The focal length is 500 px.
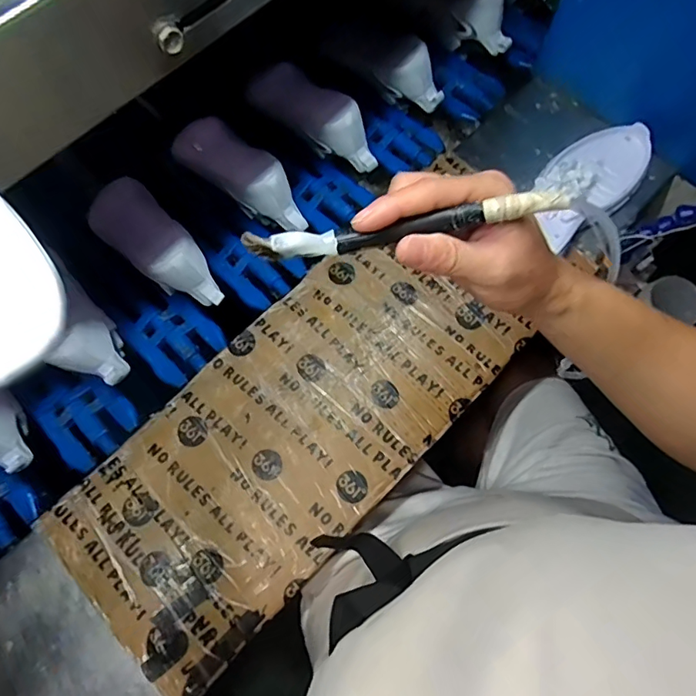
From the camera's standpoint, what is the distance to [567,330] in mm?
341

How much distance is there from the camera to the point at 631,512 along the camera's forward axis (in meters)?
0.554

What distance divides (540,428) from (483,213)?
49.8 centimetres

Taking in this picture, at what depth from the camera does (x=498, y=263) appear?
0.288 metres

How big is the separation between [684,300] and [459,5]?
525 mm

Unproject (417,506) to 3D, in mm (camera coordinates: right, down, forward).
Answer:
(81, 184, 580)

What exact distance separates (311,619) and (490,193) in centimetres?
48.3

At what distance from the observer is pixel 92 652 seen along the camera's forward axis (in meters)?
0.497

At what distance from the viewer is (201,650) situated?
488 mm

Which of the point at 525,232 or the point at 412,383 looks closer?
the point at 525,232

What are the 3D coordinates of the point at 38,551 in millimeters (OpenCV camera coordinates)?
(-321, 211, 520)

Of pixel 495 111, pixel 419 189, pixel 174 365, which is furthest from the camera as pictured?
pixel 495 111

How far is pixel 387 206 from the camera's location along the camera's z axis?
0.268m

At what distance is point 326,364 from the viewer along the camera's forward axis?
0.578 meters

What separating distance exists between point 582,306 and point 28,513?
0.614m

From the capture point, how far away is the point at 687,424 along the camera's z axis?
0.351 meters

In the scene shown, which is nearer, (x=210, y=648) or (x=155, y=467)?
(x=210, y=648)

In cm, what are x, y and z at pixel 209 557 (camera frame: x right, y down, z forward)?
(-14.2, 21.4, 51.4)

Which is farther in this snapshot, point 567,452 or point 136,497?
point 567,452

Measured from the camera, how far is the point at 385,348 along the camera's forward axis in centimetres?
58.5

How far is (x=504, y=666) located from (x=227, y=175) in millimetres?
573

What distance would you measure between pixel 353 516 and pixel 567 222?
0.434 metres

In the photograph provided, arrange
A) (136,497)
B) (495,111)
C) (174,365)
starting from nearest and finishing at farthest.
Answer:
(136,497) < (174,365) < (495,111)
